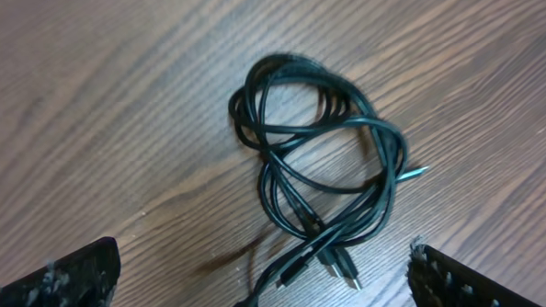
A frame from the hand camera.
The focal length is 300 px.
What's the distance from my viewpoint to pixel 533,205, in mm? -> 264
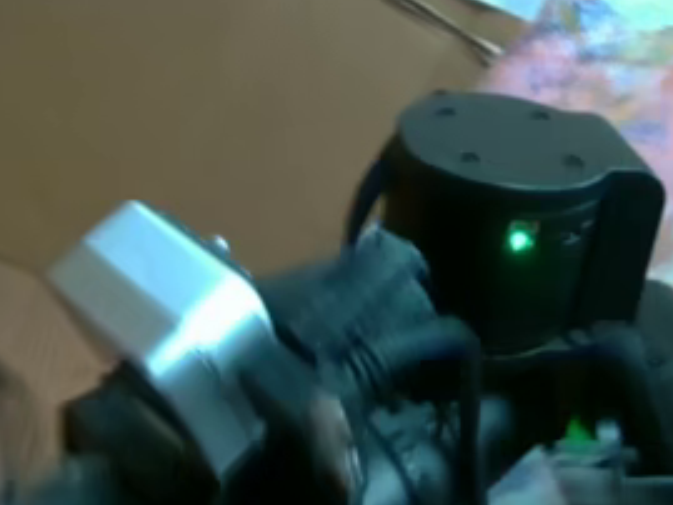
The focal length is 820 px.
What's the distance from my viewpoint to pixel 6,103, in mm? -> 747
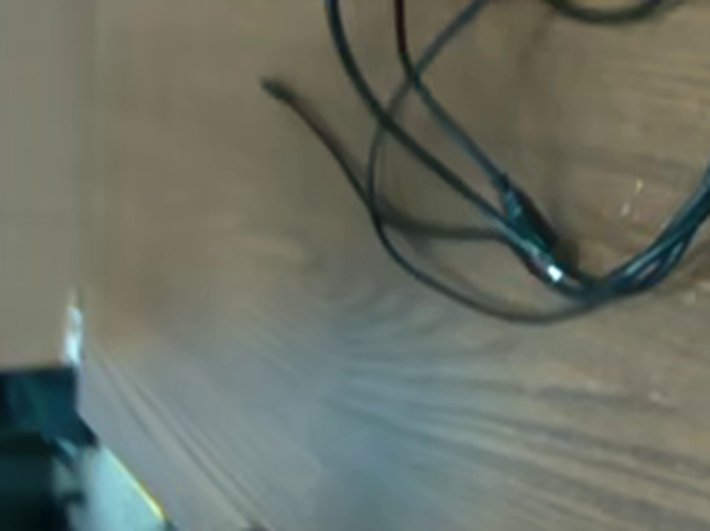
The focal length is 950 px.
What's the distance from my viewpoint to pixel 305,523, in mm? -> 587
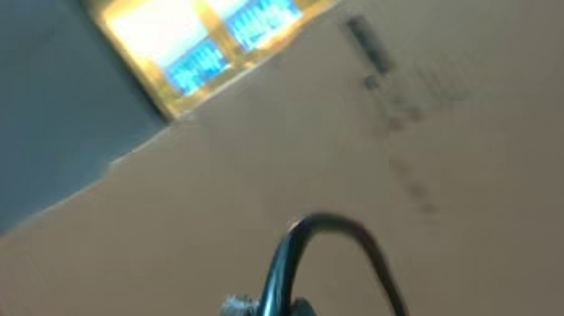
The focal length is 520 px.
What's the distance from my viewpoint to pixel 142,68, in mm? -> 3019
